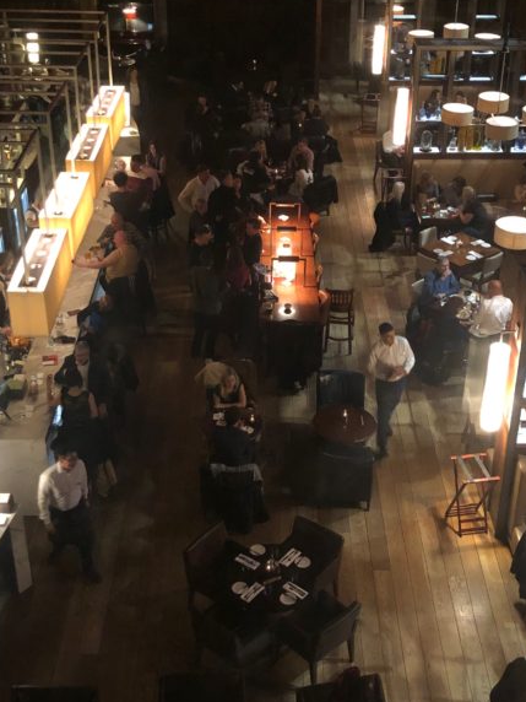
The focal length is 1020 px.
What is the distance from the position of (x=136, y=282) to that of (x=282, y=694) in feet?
16.4

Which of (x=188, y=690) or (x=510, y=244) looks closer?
(x=188, y=690)

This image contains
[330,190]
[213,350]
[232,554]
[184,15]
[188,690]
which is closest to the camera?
[188,690]

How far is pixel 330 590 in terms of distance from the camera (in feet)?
24.4

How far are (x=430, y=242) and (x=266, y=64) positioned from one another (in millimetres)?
8413

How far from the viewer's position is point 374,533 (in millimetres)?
8216

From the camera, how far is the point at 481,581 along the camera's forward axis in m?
7.75

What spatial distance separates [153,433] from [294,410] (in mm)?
1358

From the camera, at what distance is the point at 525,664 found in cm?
628

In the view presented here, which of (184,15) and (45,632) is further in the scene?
(184,15)

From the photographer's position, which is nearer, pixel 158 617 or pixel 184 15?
pixel 158 617

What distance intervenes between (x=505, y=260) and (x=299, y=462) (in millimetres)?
4176

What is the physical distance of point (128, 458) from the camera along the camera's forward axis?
9.04 metres

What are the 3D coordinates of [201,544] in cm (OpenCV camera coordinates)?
(-41, 131, 700)

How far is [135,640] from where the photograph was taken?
7233 mm

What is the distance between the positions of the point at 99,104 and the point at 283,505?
5486 millimetres

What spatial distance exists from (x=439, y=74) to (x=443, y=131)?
239 centimetres

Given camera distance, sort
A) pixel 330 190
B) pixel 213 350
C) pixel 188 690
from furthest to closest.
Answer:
pixel 330 190, pixel 213 350, pixel 188 690

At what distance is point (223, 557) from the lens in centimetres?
714

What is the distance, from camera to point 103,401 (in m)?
8.56

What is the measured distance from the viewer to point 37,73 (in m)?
10.8

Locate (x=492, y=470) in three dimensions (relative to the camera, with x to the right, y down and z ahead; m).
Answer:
(1.86, 0.97, 8.31)

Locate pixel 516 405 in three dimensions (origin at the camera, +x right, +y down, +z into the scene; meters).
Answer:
(1.88, 0.40, 7.57)
